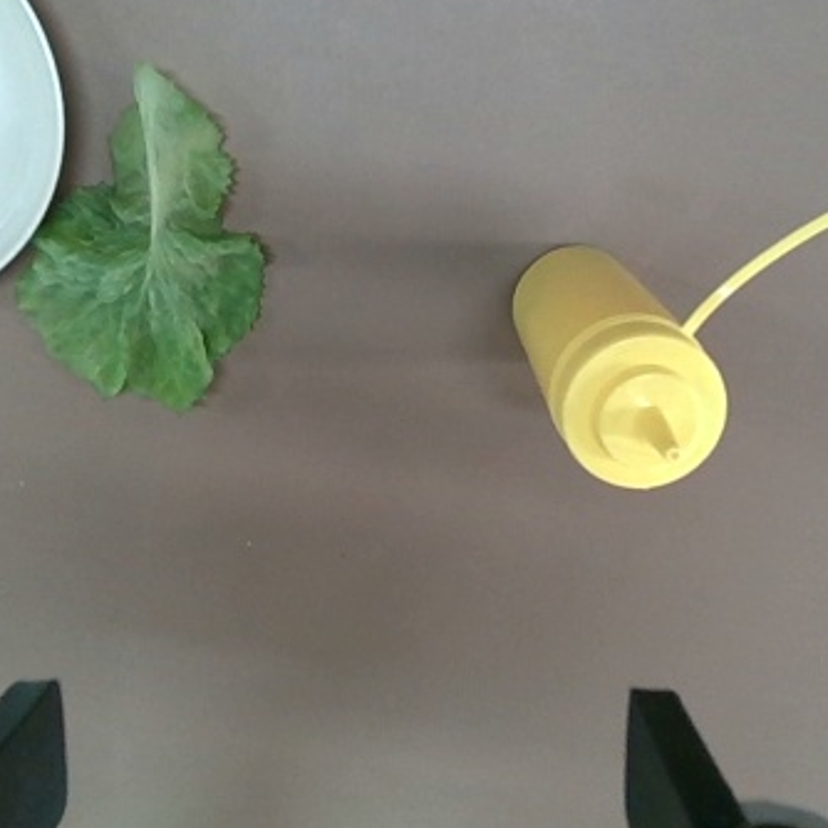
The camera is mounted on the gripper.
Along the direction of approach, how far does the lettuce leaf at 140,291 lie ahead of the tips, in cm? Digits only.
33.4
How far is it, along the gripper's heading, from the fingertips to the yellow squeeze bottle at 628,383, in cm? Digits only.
18.5
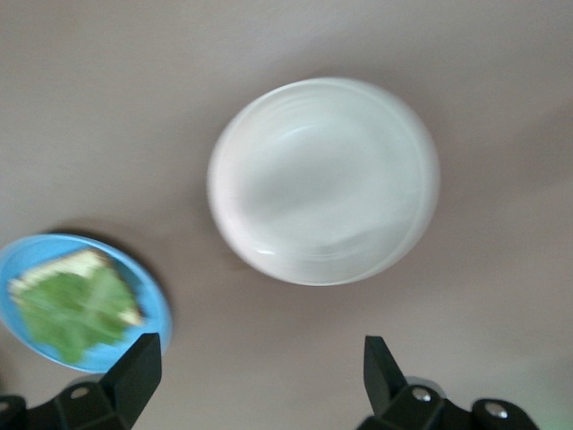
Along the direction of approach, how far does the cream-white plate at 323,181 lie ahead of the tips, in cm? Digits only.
17.9
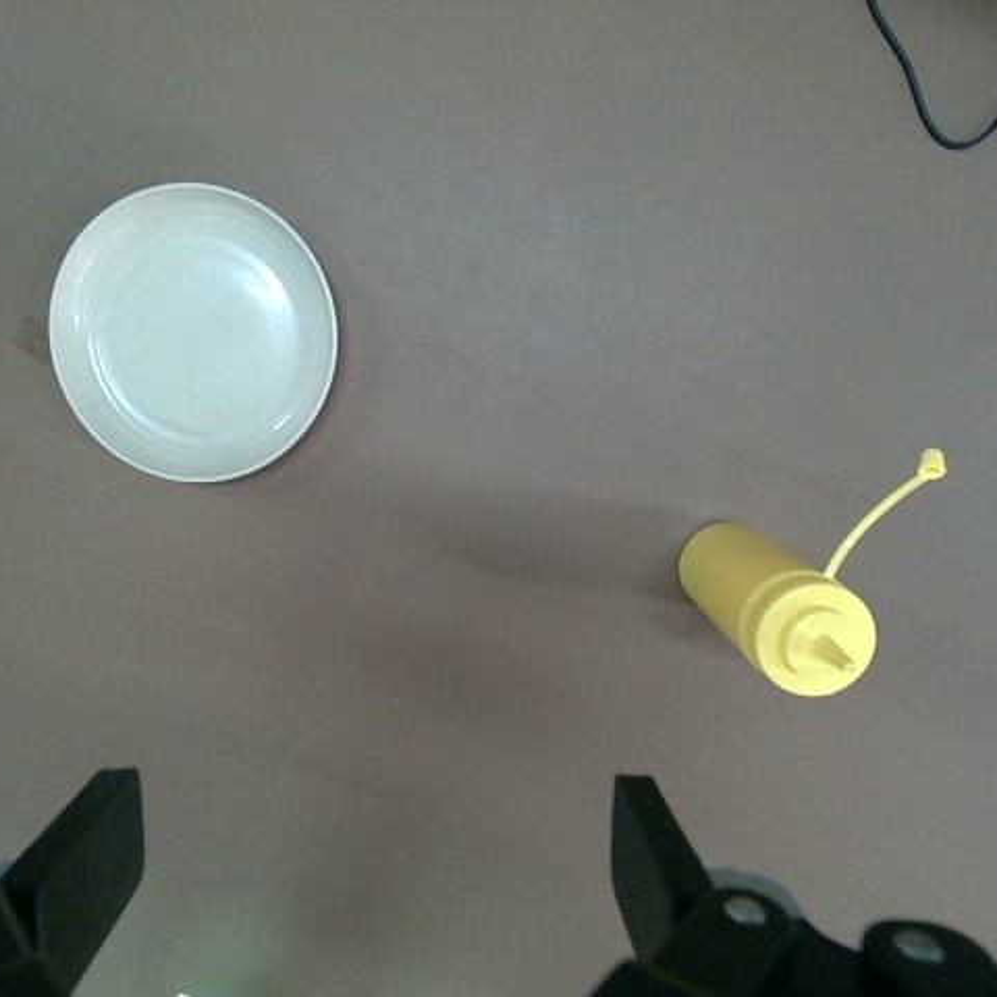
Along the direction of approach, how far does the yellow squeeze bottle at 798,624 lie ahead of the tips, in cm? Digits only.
23.5
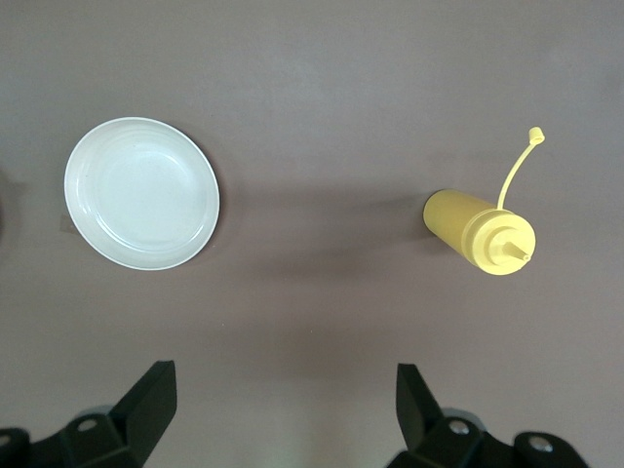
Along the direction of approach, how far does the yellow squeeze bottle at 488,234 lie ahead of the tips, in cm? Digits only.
19.6
